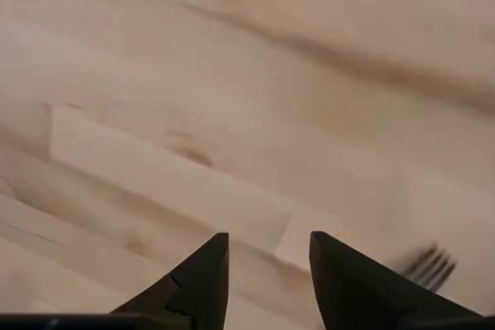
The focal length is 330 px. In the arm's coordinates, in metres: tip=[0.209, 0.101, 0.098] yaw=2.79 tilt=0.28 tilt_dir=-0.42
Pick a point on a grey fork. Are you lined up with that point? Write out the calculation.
Grey fork: pixel (427, 271)
Where the gripper would land: (308, 160)
Error right in the image ~ 0.079 m
Error up in the image ~ -0.066 m
Image right, in the arm's axes = (cos(yaw), sin(yaw)) = (cos(2.79), sin(2.79)) = (-0.939, 0.344)
Image up, in the arm's axes = (-sin(yaw), cos(yaw)) = (-0.344, -0.939)
Move = error right * image right + error up * image up = 0.079 * (-0.939, 0.344) + (-0.066) * (-0.344, -0.939) = (-0.051, 0.089) m
New position = tip + move = (0.209, 0.101) + (-0.051, 0.089) = (0.158, 0.190) m
Length of the move = sqrt((-0.051)**2 + 0.089**2) = 0.103 m
Lined up (within 0.02 m)? 0.103 >= 0.02, so no
